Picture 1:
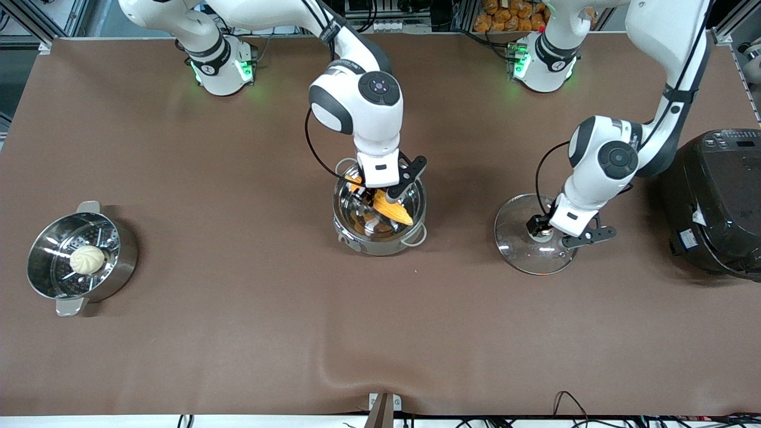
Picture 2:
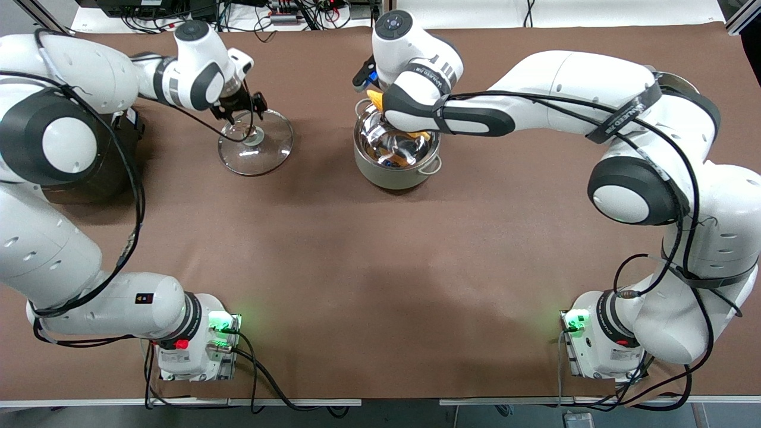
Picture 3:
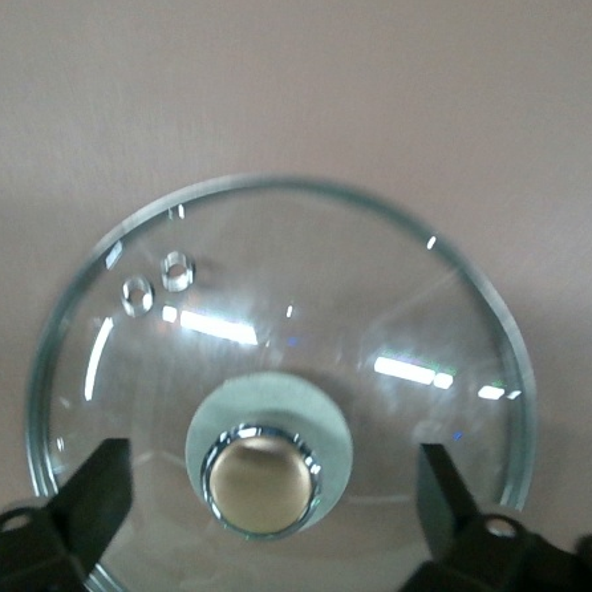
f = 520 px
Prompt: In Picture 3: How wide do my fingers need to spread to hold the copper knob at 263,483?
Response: Maybe 4.2 cm.

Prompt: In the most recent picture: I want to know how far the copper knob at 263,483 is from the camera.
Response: Roughly 18.4 cm.

